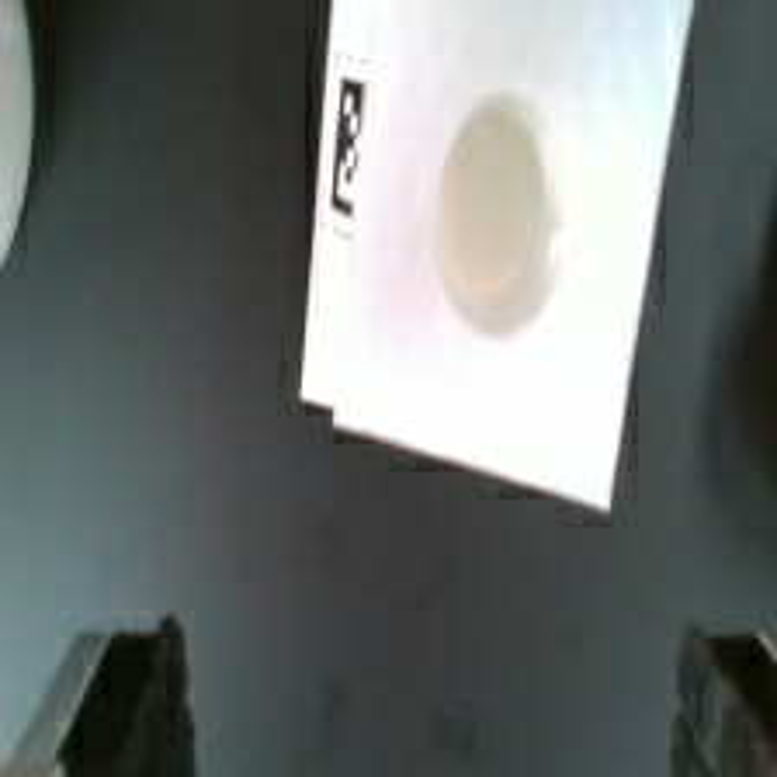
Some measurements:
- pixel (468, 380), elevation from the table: 6.4 cm
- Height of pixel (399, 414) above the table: 6.4 cm
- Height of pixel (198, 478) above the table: 0.0 cm
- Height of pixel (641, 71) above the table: 6.3 cm
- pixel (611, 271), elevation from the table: 6.3 cm
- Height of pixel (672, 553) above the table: 0.0 cm
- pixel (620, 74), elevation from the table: 6.3 cm
